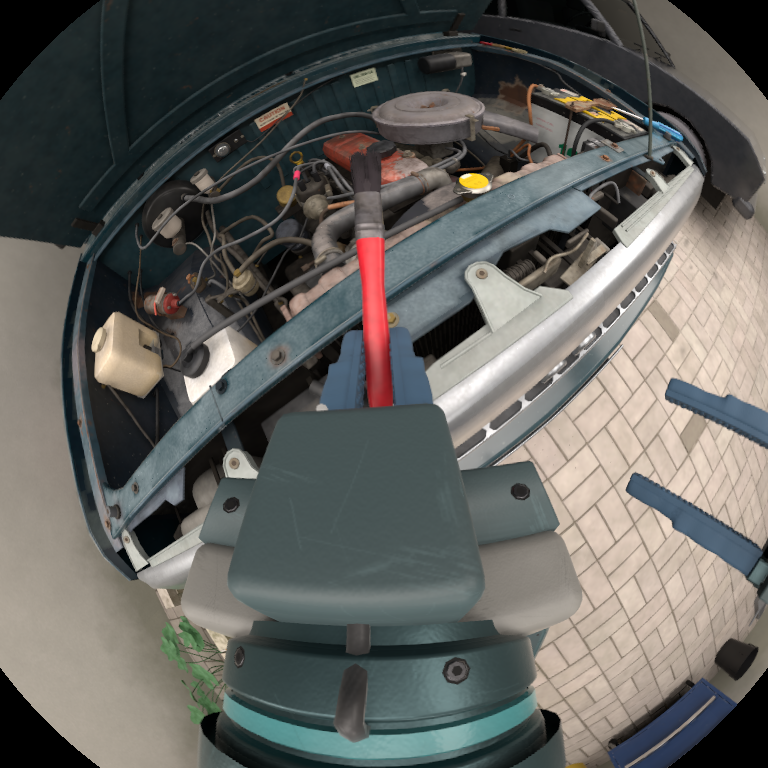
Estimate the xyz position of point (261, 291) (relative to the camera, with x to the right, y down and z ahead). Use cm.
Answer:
(-43.6, -32.9, 92.5)

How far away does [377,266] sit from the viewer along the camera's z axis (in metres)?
0.154

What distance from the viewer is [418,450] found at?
0.137 ft

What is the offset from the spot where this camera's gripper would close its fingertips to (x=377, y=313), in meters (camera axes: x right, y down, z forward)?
(0.000, -0.014, -0.014)

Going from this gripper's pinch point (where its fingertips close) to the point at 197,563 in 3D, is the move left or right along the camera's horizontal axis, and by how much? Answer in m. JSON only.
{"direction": "left", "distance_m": 0.036}

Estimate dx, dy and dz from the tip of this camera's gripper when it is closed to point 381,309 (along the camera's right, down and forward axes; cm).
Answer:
(0.2, -1.6, -1.3)

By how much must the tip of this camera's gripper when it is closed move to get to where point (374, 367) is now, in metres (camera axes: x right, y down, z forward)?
(-0.001, 0.016, -0.015)

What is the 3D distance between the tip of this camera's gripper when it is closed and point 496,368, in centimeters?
13.2

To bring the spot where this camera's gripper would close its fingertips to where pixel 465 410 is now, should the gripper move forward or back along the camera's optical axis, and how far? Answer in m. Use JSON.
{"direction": "forward", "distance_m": 0.080}

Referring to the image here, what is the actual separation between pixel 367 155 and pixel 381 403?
0.576ft

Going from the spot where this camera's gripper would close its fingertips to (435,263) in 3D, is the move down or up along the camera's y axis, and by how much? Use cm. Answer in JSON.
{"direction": "up", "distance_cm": 9.2}

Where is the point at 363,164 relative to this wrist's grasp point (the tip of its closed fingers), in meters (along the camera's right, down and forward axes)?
(-0.010, -0.128, -0.008)

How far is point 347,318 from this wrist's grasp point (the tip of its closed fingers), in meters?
0.106

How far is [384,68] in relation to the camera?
529 millimetres

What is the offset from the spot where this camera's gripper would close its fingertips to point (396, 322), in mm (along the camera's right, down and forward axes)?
(15, -33, 98)

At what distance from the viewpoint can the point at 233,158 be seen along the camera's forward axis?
59.9 cm

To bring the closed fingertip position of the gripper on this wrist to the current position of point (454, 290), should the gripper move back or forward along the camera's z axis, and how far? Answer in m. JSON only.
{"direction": "forward", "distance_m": 0.096}

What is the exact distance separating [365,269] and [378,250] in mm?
15

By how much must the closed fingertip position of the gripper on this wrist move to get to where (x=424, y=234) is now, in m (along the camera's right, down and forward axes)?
(0.046, -0.132, 0.105)
